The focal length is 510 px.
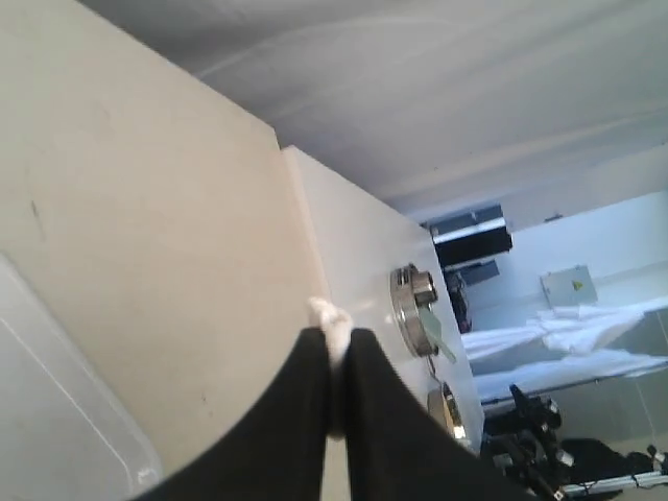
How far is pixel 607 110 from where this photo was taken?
1.44 metres

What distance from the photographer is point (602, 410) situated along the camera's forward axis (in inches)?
160.18

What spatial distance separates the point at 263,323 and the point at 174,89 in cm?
25.4

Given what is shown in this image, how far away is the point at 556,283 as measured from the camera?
5.12m

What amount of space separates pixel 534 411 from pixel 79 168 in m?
1.66

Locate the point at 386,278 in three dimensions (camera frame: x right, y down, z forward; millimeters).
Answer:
(116, 111, 1105)

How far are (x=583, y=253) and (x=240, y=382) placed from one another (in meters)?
5.26

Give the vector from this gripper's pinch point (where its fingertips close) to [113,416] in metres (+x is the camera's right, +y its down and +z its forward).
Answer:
(-0.130, 0.080, 0.184)

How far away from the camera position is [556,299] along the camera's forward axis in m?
5.11

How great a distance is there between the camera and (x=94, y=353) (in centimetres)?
31.4

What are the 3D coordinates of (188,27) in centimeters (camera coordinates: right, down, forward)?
(-19.0, -26.2, 68.3)

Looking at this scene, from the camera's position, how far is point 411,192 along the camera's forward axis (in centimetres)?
172.6

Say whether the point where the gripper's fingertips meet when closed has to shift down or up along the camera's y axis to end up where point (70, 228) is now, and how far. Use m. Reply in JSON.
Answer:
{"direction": "up", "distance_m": 0.031}

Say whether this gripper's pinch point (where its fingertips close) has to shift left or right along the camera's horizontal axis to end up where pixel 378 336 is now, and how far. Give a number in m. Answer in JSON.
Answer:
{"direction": "right", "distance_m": 0.078}

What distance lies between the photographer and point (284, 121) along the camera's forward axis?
1003 mm

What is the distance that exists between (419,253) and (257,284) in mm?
1200

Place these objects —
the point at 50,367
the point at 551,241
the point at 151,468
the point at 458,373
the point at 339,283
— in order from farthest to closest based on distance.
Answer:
the point at 551,241 → the point at 458,373 → the point at 339,283 → the point at 151,468 → the point at 50,367

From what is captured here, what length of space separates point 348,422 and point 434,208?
198.0cm

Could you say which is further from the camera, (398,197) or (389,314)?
(398,197)

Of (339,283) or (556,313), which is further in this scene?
(556,313)

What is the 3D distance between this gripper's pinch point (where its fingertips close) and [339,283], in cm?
66.9

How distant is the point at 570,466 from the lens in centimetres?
125.0

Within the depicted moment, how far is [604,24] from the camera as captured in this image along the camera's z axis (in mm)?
981

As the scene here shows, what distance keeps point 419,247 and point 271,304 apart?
1217 millimetres

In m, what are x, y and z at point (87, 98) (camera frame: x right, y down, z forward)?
(-0.183, -0.095, 0.387)

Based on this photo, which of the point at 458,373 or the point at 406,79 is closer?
the point at 406,79

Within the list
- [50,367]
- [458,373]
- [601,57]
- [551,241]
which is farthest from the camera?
[551,241]
